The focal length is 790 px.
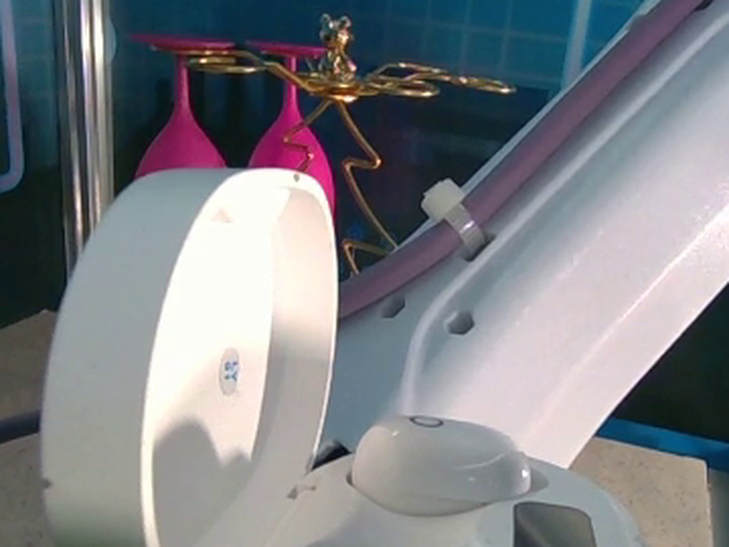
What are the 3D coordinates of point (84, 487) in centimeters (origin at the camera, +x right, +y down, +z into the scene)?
(-1.8, 1.4, 5.3)

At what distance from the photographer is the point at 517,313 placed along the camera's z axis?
15.5cm

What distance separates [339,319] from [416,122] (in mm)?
608

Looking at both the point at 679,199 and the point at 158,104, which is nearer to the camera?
the point at 679,199

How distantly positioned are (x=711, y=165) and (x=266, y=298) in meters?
0.12

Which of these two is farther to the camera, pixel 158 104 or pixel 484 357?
pixel 158 104

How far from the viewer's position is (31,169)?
845 mm

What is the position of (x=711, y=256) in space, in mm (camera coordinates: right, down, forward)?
(78, -4, 171)

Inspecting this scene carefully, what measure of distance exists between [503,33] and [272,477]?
2.219 ft

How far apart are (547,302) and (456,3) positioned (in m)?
0.62

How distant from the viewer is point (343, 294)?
0.17 metres

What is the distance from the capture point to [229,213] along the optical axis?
7.5 cm

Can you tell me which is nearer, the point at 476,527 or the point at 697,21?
the point at 476,527

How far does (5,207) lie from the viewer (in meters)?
0.82

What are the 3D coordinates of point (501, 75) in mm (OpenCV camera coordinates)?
(125, -179, 719)

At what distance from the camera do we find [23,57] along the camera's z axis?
811 mm

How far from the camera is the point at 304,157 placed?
0.66m

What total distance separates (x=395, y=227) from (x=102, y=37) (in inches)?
14.29

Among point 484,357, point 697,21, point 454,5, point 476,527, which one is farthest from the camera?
point 454,5

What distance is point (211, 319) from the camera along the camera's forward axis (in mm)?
78

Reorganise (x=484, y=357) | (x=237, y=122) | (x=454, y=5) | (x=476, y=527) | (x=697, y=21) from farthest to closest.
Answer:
(x=237, y=122) > (x=454, y=5) > (x=697, y=21) > (x=484, y=357) > (x=476, y=527)

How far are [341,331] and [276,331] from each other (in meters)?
0.08

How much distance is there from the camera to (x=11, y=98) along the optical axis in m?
0.81
